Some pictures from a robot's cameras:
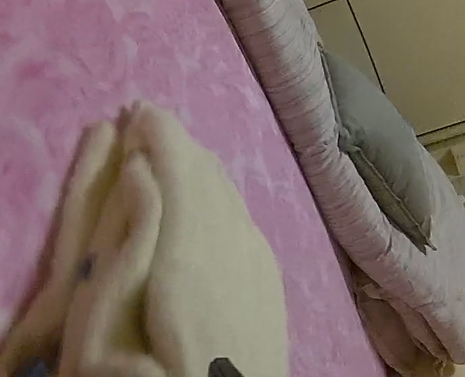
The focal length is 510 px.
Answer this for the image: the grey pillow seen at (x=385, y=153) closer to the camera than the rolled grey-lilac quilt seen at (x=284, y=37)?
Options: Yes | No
No

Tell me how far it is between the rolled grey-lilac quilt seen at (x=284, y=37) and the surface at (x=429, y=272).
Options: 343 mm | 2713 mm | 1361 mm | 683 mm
683 mm

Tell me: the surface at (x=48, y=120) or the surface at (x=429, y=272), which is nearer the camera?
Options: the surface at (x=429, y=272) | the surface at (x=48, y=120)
the surface at (x=48, y=120)

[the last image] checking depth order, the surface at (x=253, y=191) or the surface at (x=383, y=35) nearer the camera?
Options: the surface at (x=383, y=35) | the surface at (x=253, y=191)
the surface at (x=253, y=191)

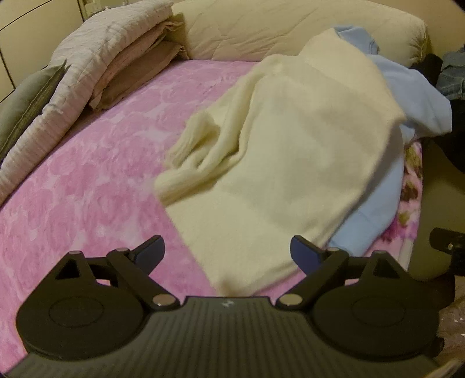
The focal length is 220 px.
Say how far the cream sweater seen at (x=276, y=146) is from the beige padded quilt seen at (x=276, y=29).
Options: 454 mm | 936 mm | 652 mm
454 mm

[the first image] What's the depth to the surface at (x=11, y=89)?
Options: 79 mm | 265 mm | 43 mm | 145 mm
265 mm

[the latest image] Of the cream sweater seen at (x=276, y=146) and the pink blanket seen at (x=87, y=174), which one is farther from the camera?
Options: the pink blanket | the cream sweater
the pink blanket

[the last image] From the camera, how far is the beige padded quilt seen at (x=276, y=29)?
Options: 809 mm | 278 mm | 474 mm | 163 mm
474 mm

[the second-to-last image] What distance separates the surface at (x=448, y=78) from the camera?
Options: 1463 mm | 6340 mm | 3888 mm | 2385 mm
2385 mm

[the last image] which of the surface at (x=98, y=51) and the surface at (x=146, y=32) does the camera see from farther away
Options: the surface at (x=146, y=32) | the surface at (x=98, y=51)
the surface at (x=146, y=32)

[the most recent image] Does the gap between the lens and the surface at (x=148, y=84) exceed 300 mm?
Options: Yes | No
Yes

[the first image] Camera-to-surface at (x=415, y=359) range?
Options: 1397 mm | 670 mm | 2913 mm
1397 mm

